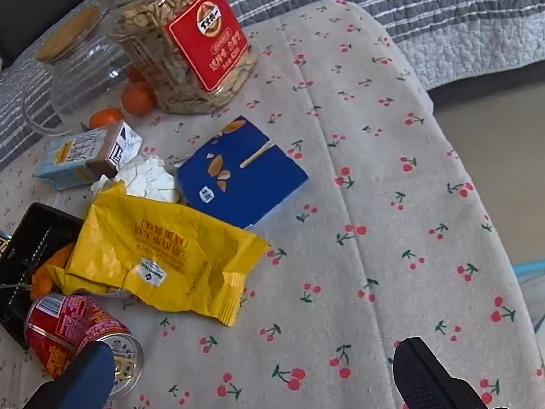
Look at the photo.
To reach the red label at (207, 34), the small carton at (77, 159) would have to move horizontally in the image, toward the right.
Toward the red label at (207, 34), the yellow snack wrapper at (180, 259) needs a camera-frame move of 0.5 cm to the right, 18.0 cm up and 5.1 cm forward.
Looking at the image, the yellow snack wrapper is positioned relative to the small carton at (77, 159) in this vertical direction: down.
